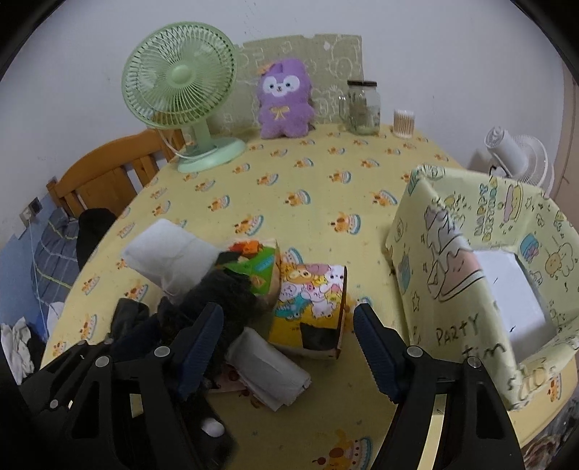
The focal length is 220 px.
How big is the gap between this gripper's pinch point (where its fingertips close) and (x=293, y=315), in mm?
22

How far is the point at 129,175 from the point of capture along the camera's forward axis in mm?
660

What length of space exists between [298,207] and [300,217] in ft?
0.069

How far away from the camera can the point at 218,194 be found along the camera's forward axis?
0.334 metres

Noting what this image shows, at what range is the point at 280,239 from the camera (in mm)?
243

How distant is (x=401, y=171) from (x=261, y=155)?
271 millimetres

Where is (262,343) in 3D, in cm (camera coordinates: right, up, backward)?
(-1.7, -6.4, -14.2)

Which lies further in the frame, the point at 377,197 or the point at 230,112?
the point at 230,112

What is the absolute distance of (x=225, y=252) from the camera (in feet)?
0.650

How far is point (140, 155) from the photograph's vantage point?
588 mm

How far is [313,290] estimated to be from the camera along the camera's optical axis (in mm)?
163

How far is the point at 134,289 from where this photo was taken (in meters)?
0.215

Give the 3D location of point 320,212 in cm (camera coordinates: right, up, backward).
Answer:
(4.0, 4.5, -26.7)

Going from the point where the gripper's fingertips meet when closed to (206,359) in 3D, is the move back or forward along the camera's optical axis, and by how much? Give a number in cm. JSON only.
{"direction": "back", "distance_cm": 4.6}

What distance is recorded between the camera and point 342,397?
4.92 inches

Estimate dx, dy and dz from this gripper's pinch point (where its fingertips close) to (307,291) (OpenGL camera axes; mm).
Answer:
(14, 5, -33)

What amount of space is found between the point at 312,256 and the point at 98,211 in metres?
0.809

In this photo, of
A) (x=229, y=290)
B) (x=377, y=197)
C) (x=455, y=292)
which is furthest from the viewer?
(x=377, y=197)

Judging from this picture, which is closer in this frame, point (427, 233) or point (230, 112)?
point (427, 233)

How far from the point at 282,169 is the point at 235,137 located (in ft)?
0.718

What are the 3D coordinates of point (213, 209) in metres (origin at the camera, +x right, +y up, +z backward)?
(-0.106, 0.057, -0.305)

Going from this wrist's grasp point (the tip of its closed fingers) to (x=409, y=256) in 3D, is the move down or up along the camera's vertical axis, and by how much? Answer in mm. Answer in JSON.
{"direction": "up", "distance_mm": 31}

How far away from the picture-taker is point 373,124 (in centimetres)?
43.9

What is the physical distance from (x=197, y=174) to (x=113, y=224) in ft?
0.661

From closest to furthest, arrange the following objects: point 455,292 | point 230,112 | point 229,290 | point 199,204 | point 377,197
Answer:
point 455,292 → point 229,290 → point 377,197 → point 199,204 → point 230,112

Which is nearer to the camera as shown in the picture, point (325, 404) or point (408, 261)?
point (325, 404)

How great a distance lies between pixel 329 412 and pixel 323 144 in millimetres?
460
